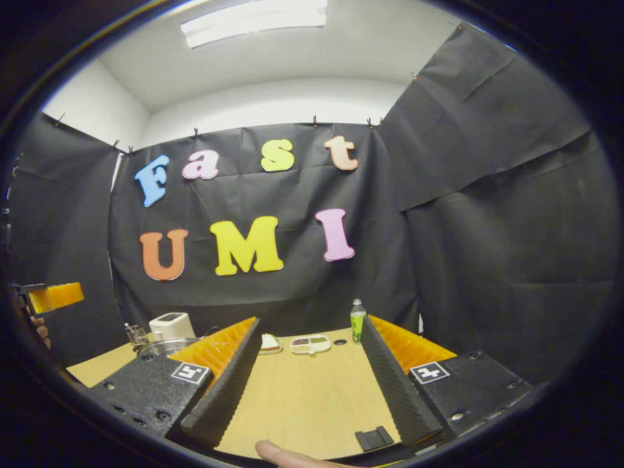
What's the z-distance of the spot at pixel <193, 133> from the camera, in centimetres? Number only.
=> 130.8
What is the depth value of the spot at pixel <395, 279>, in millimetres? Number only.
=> 1055
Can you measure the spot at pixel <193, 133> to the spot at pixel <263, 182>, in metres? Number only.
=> 0.927
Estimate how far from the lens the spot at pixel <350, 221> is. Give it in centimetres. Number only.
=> 111.1
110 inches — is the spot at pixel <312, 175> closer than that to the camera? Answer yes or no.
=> yes
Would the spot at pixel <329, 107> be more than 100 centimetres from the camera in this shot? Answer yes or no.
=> yes
